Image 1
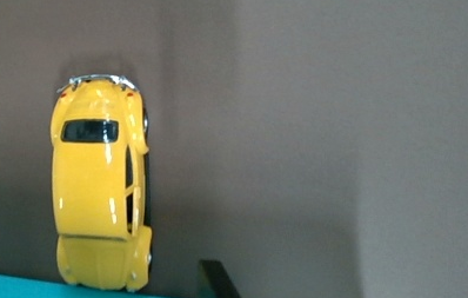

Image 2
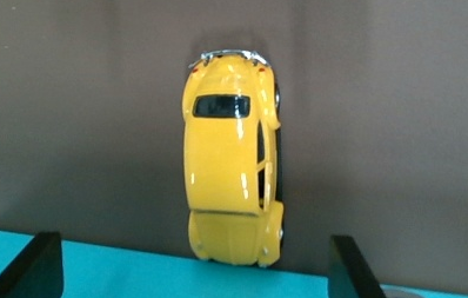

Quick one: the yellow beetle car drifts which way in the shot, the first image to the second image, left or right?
right
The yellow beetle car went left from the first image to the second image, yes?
no
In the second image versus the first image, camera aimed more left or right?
left
